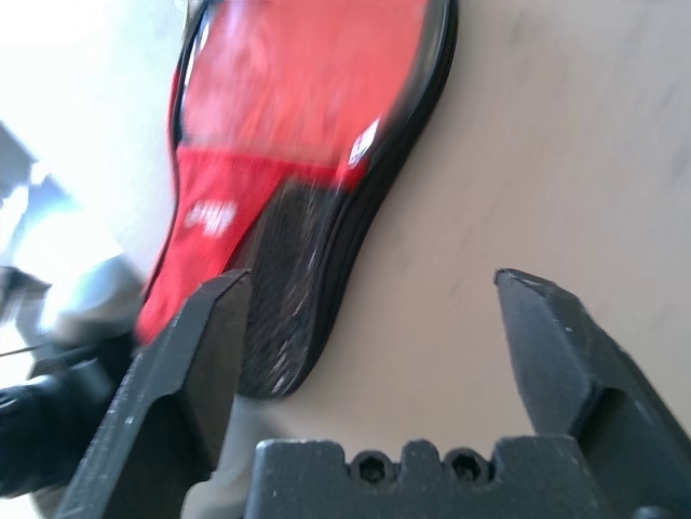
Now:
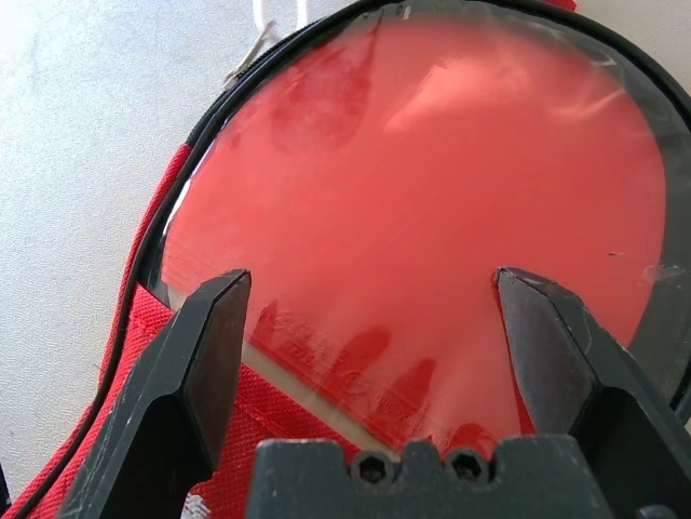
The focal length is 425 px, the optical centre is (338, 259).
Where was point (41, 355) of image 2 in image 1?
[150, 239]
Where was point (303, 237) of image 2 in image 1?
[270, 118]
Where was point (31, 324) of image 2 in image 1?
[140, 228]
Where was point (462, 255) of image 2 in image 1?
[354, 97]
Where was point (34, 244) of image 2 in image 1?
[126, 190]
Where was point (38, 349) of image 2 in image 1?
[147, 238]
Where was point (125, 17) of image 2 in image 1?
[138, 48]
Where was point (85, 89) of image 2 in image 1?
[127, 97]
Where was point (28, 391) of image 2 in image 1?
[149, 259]
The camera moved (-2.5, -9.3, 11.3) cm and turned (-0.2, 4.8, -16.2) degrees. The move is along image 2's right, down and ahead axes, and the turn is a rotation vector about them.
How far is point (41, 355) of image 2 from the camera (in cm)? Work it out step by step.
Match in image 1: (150, 239)
Lens distortion: small
With the camera's turn undone = (150, 239) rotated by (0.2, -4.8, 16.2) degrees = (120, 178)
Shift in y = 178 - 355 = -177 px
Pixels from centre = 178 - 259 = -81 px
Depth = (focal length * move down - pixels from centre * move ahead) / shift = (425 * (-9.3) - (-81) * 11.3) / (-177) = (-3952.5 - (-915.3)) / (-177) = -3037.2 / (-177) = 17.2 cm
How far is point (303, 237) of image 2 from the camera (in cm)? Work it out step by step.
Match in image 1: (270, 118)
Lens distortion: small
With the camera's turn undone = (270, 118) rotated by (0.2, -4.8, 16.2) degrees = (277, 96)
Shift in y = 96 - 237 = -141 px
Pixels from centre = 96 - 259 = -163 px
Depth = (focal length * move down - pixels from centre * move ahead) / shift = (425 * (-9.3) - (-163) * 11.3) / (-141) = (-3952.5 - (-1841.9)) / (-141) = -2110.6 / (-141) = 15.0 cm
